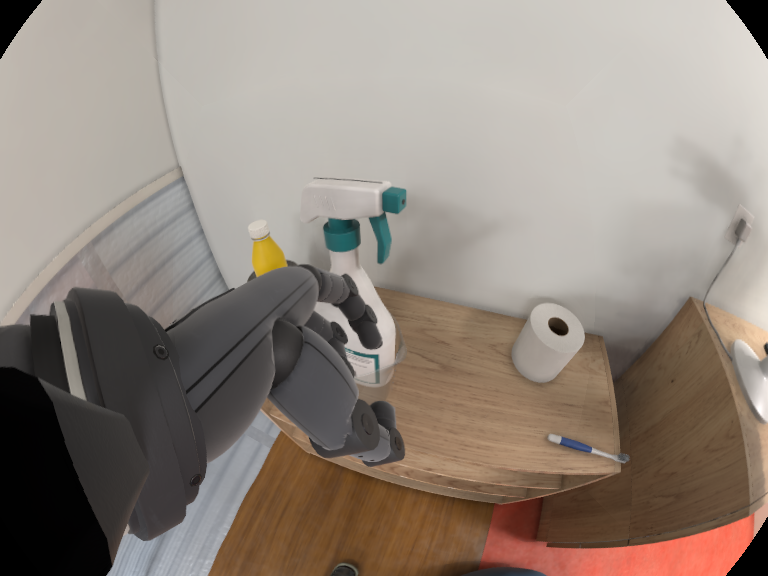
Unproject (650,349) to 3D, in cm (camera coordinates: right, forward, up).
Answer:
(67.6, 43.1, -15.6)

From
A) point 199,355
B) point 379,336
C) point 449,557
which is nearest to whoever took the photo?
point 199,355

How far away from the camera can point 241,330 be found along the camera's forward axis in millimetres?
66

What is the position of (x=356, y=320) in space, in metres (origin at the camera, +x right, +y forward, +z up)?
(-0.019, 0.182, -0.022)

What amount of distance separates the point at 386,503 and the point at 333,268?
89.4cm

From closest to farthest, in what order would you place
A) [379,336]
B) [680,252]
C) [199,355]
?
[199,355]
[379,336]
[680,252]

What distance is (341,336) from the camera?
0.174 m

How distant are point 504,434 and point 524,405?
0.067m

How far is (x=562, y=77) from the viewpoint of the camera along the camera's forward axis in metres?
0.229

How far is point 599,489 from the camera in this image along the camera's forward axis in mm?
413

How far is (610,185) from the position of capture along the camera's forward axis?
296 millimetres

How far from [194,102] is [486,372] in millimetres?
851

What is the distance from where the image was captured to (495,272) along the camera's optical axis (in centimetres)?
48.4

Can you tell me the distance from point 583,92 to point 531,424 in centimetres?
51.5

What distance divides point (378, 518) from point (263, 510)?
0.415m

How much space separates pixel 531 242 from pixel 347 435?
17.54 inches

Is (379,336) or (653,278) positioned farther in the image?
(653,278)

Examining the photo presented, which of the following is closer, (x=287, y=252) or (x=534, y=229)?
(x=534, y=229)

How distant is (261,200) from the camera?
0.549m

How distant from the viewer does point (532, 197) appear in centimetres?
36.7

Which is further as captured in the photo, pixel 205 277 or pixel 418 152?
pixel 205 277

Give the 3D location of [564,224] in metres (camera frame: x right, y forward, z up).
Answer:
(0.302, 0.372, 0.106)

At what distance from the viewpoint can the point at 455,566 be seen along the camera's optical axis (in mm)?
524
